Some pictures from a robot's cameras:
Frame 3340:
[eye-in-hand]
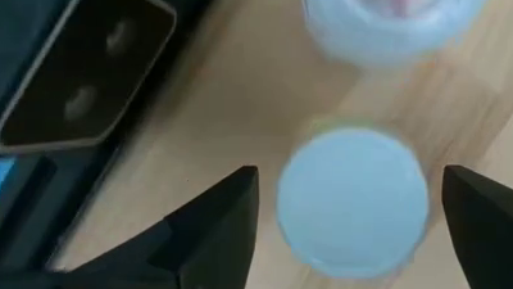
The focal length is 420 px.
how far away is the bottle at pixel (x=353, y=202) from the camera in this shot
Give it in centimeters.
About 7.3 cm
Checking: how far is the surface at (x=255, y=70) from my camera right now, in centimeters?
About 13.4 cm
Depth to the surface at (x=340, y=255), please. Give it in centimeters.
About 7.3 cm
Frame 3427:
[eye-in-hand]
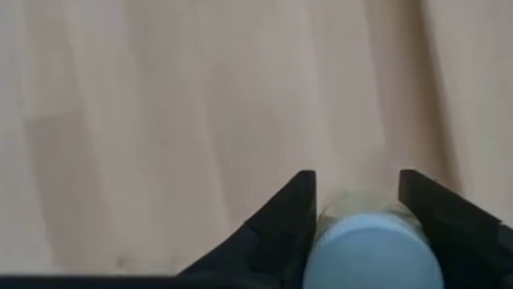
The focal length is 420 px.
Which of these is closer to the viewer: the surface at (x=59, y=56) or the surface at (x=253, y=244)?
The surface at (x=253, y=244)
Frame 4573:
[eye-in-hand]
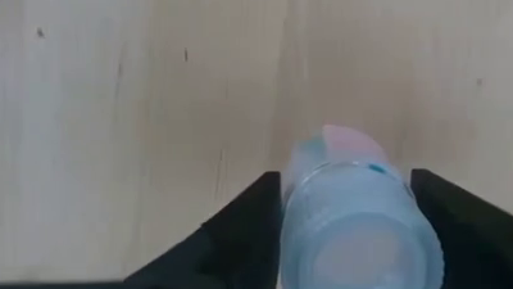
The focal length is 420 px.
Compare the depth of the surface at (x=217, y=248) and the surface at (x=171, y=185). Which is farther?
The surface at (x=171, y=185)
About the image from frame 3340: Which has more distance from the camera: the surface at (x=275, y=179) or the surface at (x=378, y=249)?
The surface at (x=275, y=179)
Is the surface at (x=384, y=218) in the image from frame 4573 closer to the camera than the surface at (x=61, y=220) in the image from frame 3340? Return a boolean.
True
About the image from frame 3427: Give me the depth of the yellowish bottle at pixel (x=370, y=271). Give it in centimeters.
About 7.3 cm
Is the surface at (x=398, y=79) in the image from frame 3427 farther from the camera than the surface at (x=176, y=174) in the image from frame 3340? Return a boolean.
True
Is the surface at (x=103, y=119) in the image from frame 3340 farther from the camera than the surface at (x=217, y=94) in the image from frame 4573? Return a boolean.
False
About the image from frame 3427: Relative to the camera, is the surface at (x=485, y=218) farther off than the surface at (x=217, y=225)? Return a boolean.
False
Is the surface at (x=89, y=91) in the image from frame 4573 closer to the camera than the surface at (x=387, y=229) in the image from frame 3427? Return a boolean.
False
